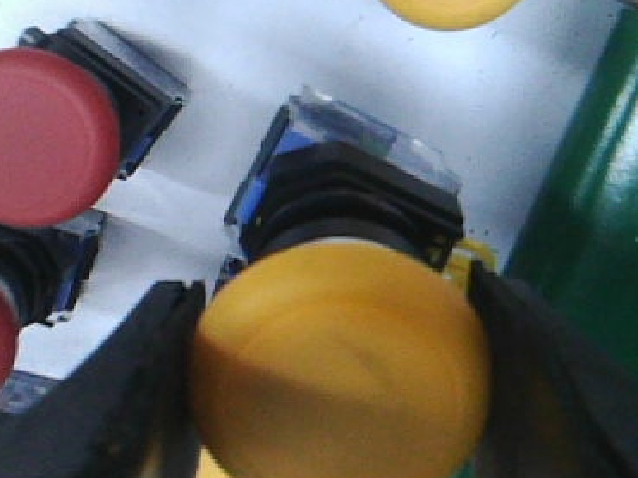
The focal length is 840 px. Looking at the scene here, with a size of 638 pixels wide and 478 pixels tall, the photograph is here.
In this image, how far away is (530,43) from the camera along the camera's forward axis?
0.238m

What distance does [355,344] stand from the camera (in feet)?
0.350

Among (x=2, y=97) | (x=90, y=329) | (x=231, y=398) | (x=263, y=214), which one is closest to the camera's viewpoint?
(x=231, y=398)

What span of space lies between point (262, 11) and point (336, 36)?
0.90 inches

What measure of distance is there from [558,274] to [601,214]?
1.7cm

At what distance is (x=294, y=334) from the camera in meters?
0.107

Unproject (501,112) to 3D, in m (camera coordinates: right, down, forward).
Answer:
(0.054, -0.037, 0.245)

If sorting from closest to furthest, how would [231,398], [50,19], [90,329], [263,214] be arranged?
[231,398]
[263,214]
[50,19]
[90,329]

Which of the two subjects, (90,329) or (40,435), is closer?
(40,435)

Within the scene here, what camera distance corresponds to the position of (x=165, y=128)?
0.236m

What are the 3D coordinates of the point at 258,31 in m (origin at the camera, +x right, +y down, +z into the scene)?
(-0.018, -0.060, 0.241)

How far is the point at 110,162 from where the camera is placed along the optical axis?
18.0cm

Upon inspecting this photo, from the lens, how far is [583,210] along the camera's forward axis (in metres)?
0.185

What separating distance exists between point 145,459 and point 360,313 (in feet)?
0.099

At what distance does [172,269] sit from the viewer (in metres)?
0.266

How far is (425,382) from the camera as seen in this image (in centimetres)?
10.8

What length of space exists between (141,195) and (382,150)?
4.43 inches

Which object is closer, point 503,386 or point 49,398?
point 49,398

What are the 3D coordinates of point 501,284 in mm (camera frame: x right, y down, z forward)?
(27, 7, 124)

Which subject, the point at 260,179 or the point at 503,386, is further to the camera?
the point at 260,179

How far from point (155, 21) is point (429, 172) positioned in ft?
0.348

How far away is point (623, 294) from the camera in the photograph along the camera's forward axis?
19.0cm

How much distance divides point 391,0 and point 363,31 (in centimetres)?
7.5
